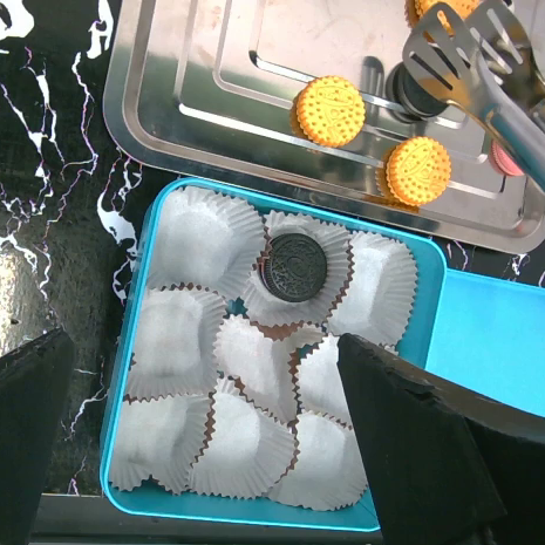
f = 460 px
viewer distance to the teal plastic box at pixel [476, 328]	14 inches
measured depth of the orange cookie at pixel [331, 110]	12 inches
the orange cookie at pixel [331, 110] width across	2 inches
